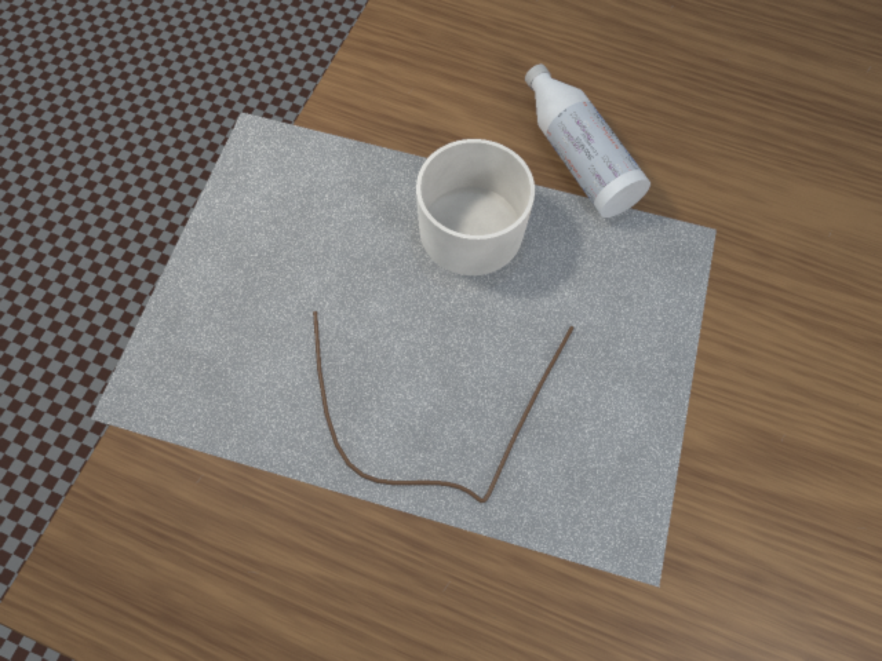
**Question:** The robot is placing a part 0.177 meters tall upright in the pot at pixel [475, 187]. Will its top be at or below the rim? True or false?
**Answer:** False.

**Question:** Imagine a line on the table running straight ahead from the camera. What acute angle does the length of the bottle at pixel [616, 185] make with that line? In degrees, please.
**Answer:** 29

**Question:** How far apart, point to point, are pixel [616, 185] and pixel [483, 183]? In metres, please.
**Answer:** 0.160

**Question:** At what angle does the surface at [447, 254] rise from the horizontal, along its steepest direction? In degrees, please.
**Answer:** 88

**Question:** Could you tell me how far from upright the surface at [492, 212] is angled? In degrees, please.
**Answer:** 90

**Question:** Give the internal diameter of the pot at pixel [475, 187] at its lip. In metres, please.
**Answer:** 0.120

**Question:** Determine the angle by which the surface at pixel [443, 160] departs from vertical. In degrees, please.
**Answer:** 2

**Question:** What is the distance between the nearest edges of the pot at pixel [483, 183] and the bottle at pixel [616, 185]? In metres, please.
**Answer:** 0.074

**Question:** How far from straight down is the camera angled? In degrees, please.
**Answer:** 23

